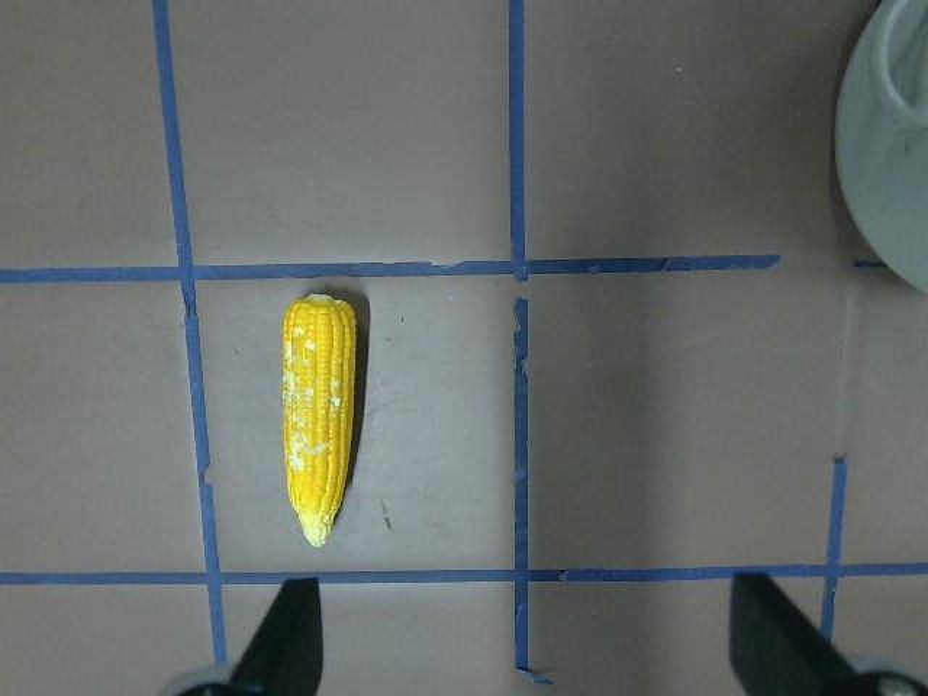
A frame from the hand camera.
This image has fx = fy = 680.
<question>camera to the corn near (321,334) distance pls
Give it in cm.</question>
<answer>44.3</answer>
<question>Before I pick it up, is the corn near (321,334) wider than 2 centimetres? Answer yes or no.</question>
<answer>Yes</answer>
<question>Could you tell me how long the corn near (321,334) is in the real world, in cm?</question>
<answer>18.2</answer>
